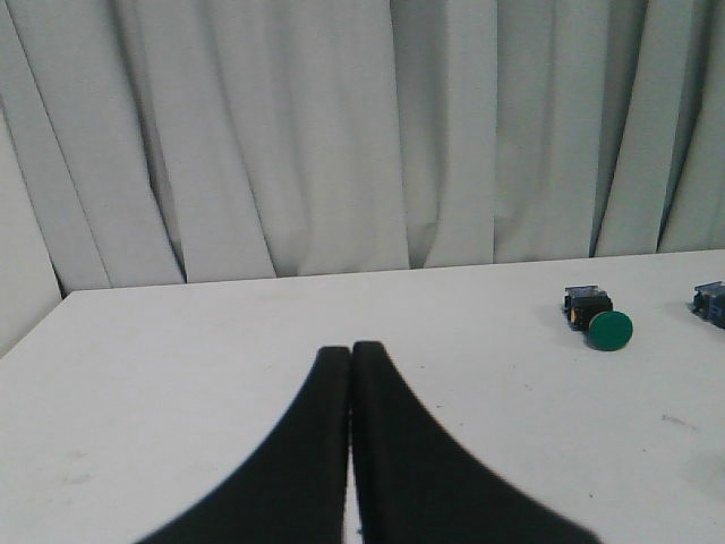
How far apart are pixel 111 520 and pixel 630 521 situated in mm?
349

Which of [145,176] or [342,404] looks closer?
[342,404]

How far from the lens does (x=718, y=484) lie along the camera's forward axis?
0.384 m

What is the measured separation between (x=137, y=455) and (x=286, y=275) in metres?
0.313

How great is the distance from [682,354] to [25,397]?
62.7 centimetres

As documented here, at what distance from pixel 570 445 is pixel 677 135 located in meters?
0.385

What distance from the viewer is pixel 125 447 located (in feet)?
1.504

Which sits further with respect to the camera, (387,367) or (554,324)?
(554,324)

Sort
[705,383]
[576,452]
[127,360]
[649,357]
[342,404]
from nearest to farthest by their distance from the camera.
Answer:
[342,404]
[576,452]
[705,383]
[649,357]
[127,360]

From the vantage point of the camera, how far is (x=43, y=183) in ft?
2.156

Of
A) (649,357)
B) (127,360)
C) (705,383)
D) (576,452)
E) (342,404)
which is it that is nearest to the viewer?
(342,404)

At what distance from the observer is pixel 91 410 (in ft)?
1.662

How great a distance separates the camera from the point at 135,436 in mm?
469

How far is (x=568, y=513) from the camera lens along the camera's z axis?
372mm

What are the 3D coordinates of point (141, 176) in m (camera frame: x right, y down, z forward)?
(-0.260, -0.083, 0.656)

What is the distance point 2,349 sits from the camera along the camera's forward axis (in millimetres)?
622

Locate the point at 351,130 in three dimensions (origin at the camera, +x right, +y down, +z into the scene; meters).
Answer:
(-0.012, -0.130, 0.620)

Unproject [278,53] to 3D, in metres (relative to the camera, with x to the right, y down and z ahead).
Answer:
(-0.090, -0.206, 0.596)

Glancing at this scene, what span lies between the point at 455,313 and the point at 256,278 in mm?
262

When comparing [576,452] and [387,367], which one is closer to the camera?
[387,367]

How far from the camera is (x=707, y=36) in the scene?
587 millimetres

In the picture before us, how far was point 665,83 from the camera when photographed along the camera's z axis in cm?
58.2

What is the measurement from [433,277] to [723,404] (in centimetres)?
33.6
